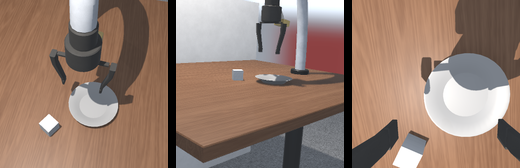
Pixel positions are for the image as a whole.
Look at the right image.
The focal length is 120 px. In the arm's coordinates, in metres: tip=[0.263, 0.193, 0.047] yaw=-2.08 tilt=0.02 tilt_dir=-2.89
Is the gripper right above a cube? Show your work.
Cube: pixel (410, 152)
Where the gripper would land: (446, 97)
Offset right in the picture ≈ -0.061 m
Offset up in the picture ≈ -0.082 m
Picture right, in the arm's axes = (cos(yaw), sin(yaw)) = (cos(-2.08), sin(-2.08)) = (-0.487, -0.873)
Picture up, in the arm's axes = (-sin(yaw), cos(yaw)) = (0.873, -0.487)
Move = offset right × picture right + offset up × picture up = -0.061 × (-0.487, -0.873) + (-0.082) × (0.873, -0.487) = (-0.042, 0.093) m
New position = tip + move = (0.263, 0.193) + (-0.042, 0.093) = (0.221, 0.286) m
Length of the move = √((-0.042)² + 0.093²) = 0.102 m
Lined up (within 0.02 m)? 0.102 ≥ 0.02, so no
